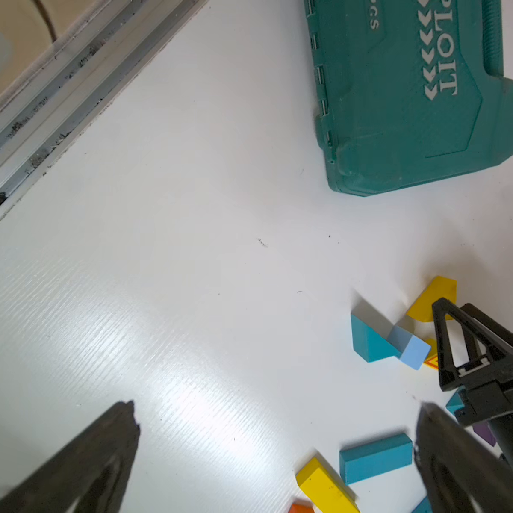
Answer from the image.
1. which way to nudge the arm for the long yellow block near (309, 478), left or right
Right
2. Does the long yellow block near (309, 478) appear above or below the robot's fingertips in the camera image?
Below
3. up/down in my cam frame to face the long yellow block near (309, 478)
Down
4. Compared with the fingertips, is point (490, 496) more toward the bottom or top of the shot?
Bottom
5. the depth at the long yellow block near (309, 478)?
Roughly 12.2 inches
